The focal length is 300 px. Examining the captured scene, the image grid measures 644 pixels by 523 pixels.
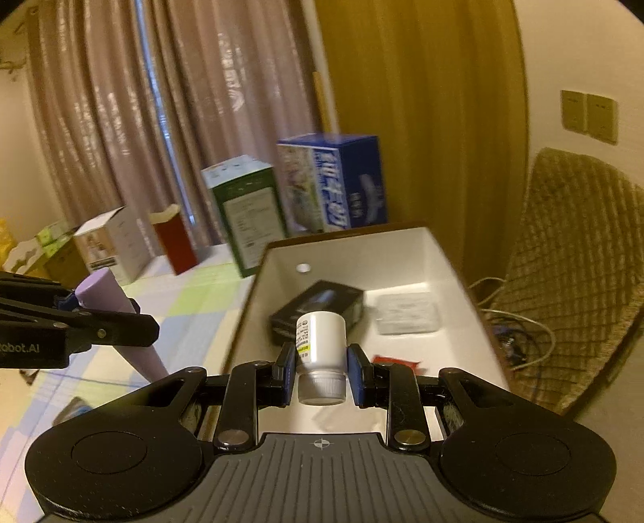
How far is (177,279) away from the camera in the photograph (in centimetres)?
66.3

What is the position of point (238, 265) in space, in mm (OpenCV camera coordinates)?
(-164, -28, 593)

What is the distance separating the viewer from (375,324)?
1.420ft

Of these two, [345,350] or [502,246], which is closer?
[345,350]

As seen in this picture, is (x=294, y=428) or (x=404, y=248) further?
(x=404, y=248)

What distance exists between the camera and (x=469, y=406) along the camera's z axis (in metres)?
0.066

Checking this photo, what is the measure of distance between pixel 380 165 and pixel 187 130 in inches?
47.35

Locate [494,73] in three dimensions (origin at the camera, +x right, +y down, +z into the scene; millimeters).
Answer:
(416, -494, 505)

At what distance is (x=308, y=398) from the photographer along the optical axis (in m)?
0.130

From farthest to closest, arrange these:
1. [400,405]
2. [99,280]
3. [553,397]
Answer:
[553,397] > [99,280] > [400,405]

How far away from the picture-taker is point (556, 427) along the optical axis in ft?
0.162

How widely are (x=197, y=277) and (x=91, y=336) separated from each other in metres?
0.562

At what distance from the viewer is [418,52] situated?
49.7 cm

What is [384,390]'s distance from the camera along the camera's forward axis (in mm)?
97

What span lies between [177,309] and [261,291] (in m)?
0.281

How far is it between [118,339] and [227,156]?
1.458m

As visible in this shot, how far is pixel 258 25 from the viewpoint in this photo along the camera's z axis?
101.9 centimetres

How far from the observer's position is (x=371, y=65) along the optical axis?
1.705ft

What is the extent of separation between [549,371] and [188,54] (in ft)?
6.039

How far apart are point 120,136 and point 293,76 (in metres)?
0.981

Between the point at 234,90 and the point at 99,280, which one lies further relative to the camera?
the point at 234,90

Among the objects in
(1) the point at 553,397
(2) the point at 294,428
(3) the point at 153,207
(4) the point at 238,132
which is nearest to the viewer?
(2) the point at 294,428

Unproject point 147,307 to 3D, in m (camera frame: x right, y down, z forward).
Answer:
(-0.383, 0.062, 0.591)
